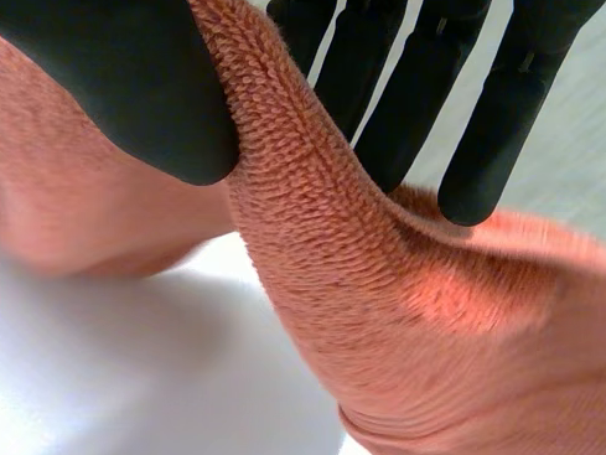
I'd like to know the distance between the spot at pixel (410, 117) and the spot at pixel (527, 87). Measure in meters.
About 0.029 meters.

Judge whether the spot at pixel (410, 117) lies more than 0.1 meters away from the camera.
Yes.

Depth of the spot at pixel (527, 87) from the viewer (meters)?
About 0.114 meters.

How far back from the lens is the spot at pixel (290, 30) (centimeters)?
About 12.9 centimeters.

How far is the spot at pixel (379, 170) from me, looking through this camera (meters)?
About 0.133 meters.

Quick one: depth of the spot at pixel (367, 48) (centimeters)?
About 12.9 centimeters.

